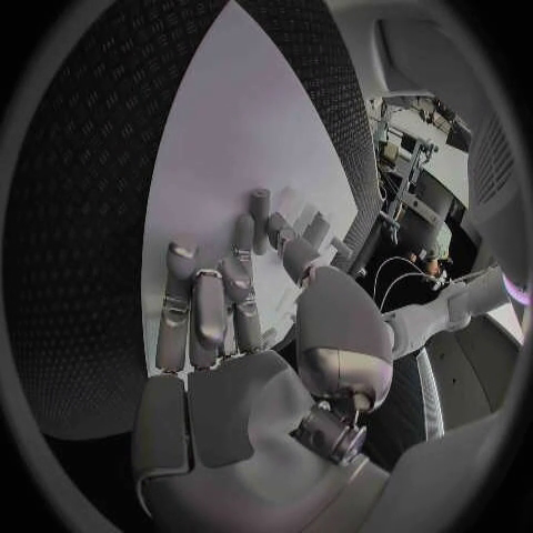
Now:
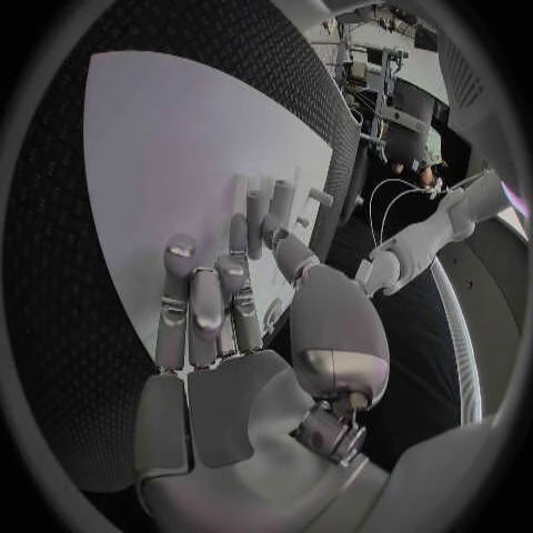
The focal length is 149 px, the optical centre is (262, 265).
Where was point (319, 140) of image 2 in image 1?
[349, 195]
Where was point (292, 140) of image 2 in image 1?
[332, 182]
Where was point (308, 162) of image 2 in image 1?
[337, 209]
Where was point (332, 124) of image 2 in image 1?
[362, 187]
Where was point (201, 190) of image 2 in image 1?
[257, 175]
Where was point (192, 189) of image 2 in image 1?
[251, 169]
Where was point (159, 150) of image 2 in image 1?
[241, 115]
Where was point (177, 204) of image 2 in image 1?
[234, 172]
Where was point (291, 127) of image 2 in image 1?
[335, 170]
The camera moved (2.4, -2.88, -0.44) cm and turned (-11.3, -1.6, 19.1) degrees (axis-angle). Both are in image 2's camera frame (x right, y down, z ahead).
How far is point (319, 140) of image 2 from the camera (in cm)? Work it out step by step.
In image 1: (349, 195)
Lens distortion: too large to triangulate
Depth by eye ≈ 21.7 cm
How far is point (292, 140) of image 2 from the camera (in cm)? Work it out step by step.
In image 1: (332, 182)
Lens distortion: too large to triangulate
Depth by eye ≈ 16.4 cm
